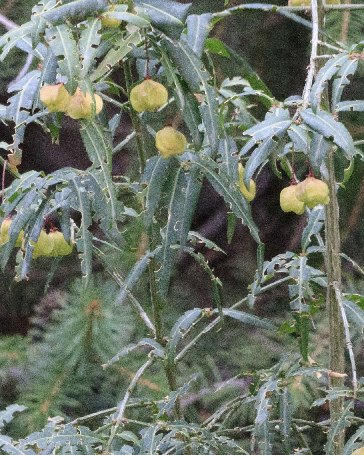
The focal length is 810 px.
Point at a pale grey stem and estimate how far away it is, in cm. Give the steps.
Pixel: (347, 336)
Edge pixels: (335, 281), (356, 394)
Apparent size = √((356 − 335)² + (394 − 281)²) = 115 px
Actual size ≈ 5.1 cm
Distance = focal length × actual size / apparent size = 810 × 5.1 / 115 = 35.9 cm
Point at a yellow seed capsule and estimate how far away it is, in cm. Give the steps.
Pixel: (148, 96)
Edge pixels: (130, 101), (166, 90)
Apparent size = √((166 − 130)² + (101 − 90)²) = 38 px
Actual size ≈ 1.6 cm
Distance = focal length × actual size / apparent size = 810 × 1.6 / 38 = 34.1 cm
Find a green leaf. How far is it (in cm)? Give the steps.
Pixel: (169, 228)
Edge pixels: (160, 299), (178, 168)
Apparent size = √((178 − 160)² + (299 − 168)²) = 132 px
Actual size ≈ 5.8 cm
Distance = focal length × actual size / apparent size = 810 × 5.8 / 132 = 35.6 cm
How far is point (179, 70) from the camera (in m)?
0.328
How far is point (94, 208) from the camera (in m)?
0.349
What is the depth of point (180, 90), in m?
0.331
